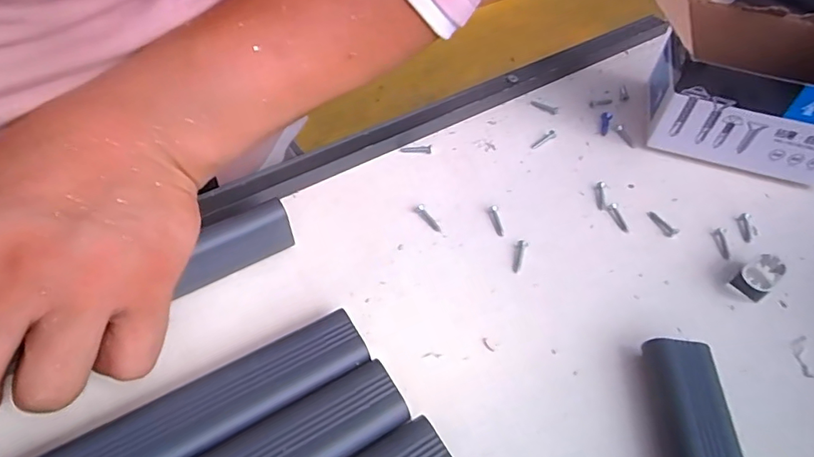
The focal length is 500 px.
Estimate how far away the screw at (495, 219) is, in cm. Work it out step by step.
Edge pixels: (491, 205), (500, 236)
True span ≈ 1.8 cm
Span in the image = √((500 − 491)² + (236 − 205)²) = 32 px
Depth = focal length × true span ÷ span in the image = 500 × 1.8 ÷ 32 = 28.1 cm
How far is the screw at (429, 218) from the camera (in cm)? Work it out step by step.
Edge pixels: (415, 206), (442, 232)
True span ≈ 2.1 cm
Span in the image = √((442 − 415)² + (232 − 206)²) = 37 px
Depth = focal length × true span ÷ span in the image = 500 × 2.1 ÷ 37 = 28.4 cm
